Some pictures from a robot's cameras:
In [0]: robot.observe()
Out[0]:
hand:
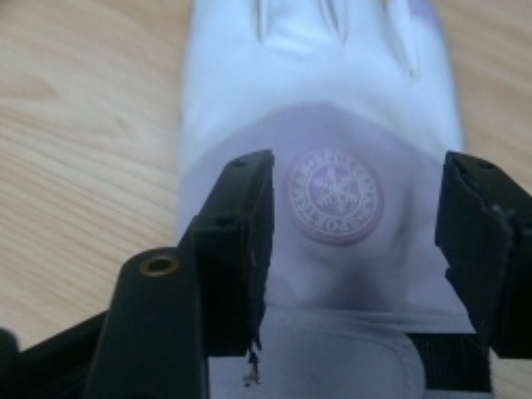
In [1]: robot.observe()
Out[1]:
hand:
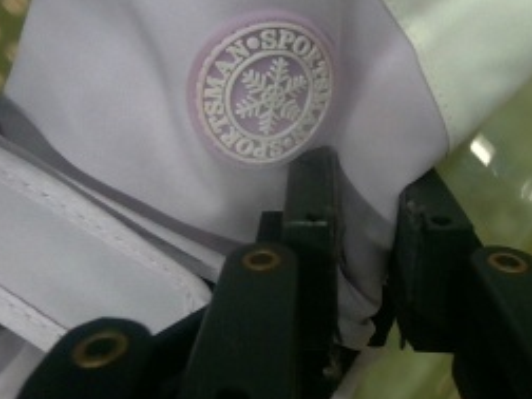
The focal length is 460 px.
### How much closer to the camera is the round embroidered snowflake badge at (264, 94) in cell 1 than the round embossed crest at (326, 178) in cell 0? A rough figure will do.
2 in.

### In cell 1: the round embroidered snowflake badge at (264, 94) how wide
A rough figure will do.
Around 1 in.

